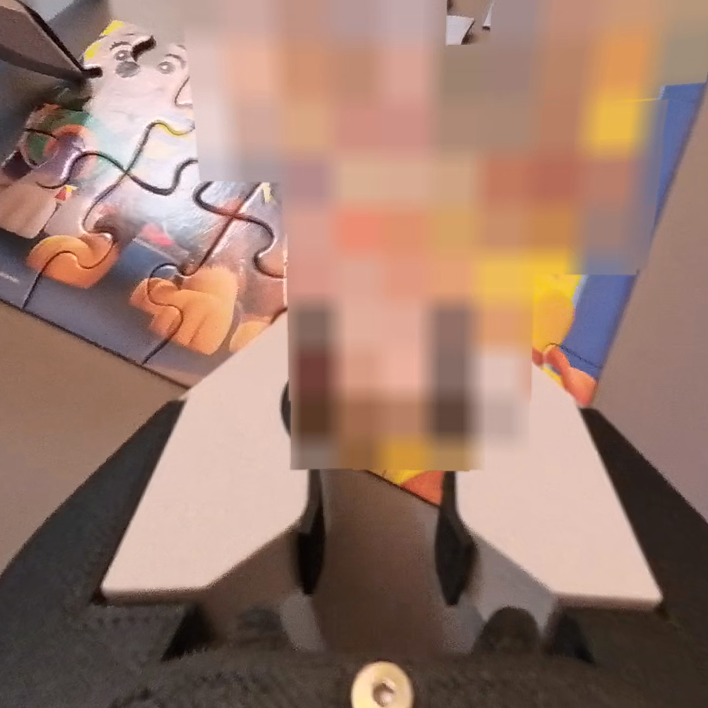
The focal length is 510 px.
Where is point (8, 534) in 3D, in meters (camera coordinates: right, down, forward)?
(-0.097, 0.051, 0.152)

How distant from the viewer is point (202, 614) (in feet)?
0.211

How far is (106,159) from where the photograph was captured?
189mm

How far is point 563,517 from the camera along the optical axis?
0.233 feet

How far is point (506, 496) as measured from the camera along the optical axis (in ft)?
0.244

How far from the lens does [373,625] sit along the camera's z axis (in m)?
0.138

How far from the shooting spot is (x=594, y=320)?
15.9 cm

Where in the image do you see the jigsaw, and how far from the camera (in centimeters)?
(120, 197), 18.3 centimeters

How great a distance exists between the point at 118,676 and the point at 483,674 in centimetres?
3.9

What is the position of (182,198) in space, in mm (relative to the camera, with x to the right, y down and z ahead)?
(-60, -55, 182)

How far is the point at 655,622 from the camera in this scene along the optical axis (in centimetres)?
5.8

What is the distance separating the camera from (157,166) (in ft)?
0.613
